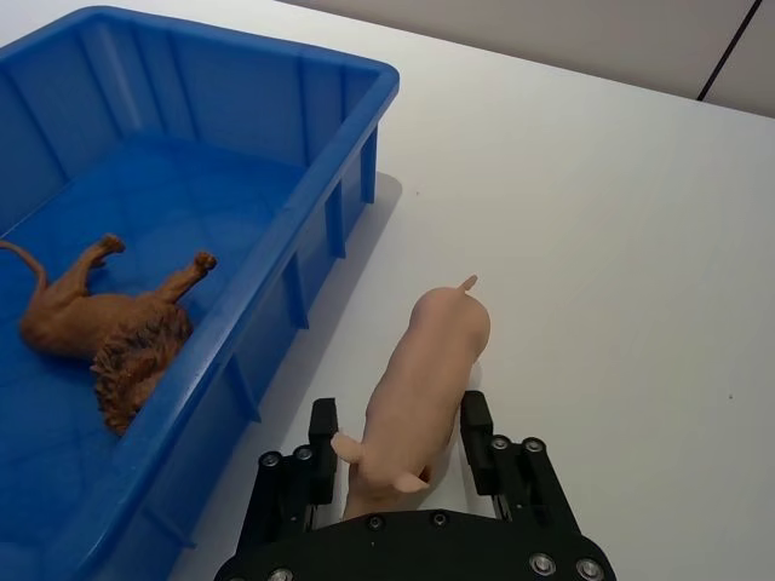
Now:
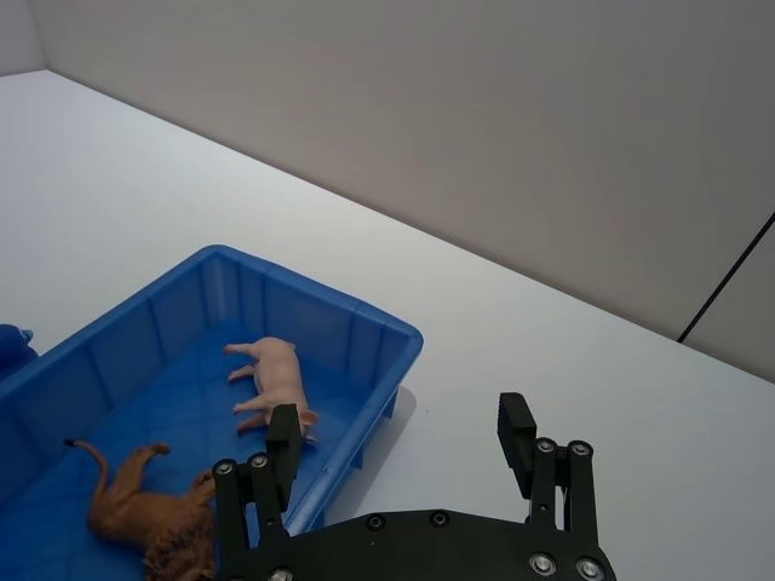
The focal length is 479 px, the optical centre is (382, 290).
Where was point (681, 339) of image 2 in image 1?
[700, 97]
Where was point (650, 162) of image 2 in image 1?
out of view
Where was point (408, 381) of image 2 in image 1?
[388, 167]
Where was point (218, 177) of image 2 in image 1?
out of view
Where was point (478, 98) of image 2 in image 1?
out of view
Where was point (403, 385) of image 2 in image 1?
[382, 172]
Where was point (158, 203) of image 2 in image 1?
[33, 27]
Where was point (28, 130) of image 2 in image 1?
out of view
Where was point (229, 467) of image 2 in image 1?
on the gripper
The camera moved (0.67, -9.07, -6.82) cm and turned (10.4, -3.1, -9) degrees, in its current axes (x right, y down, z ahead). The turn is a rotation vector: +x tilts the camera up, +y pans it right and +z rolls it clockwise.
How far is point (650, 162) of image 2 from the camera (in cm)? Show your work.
In image 1: out of view, so can't triangulate
Estimated depth ~ 39.5 cm
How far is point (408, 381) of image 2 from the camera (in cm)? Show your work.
In image 1: (388, 167)
Lens distortion: small
Without the rotation = (388, 167) rotated by (-10.4, 3.1, 9) degrees = (425, 260)
Shift in y = 260 - 381 = -121 px
Pixels from centre = 260 - 290 = -30 px
Depth = (focal length * move down - pixels from centre * move ahead) / shift = (479 * (-9.07) - (-30) * (-6.82)) / (-121) = (-4344.53 - 204.6) / (-121) = -4549.13 / (-121) = 37.6 cm
